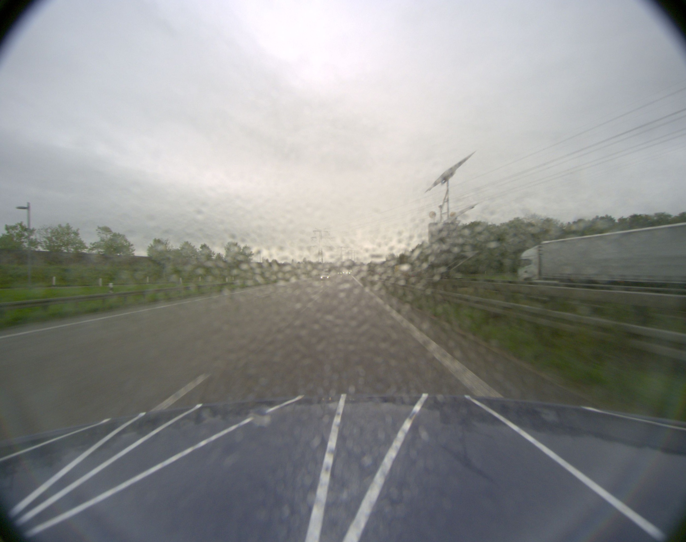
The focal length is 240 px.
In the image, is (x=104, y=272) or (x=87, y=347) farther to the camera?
(x=104, y=272)

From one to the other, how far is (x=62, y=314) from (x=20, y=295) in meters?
7.51

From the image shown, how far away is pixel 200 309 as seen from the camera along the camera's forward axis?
12213 millimetres

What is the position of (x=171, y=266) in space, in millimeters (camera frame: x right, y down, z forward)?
(-33725, -1419, 47068)

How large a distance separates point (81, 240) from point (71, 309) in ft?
199

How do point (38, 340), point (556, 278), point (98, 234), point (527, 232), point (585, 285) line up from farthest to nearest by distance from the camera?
point (527, 232)
point (98, 234)
point (556, 278)
point (585, 285)
point (38, 340)

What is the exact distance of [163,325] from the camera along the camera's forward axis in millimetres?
8535

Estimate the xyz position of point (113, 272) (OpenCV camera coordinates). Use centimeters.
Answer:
(-3415, -12, 3564)

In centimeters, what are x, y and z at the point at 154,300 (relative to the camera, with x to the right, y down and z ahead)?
(-1268, 179, 1610)

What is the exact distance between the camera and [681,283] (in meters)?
11.6

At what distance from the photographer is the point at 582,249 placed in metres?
16.6

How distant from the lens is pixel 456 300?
7.80 m

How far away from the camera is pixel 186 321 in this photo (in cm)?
899

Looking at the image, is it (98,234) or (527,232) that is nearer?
(98,234)

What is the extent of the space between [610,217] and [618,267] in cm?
4569

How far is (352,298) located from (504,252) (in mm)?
60633

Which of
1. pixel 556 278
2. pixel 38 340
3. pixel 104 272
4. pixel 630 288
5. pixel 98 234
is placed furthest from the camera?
pixel 98 234

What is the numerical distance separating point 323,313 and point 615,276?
1786 cm

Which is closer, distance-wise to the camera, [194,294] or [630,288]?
[630,288]

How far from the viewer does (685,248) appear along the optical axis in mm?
11495

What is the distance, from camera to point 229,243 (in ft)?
259

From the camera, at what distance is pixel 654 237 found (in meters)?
12.7

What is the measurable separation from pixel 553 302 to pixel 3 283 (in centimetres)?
4288
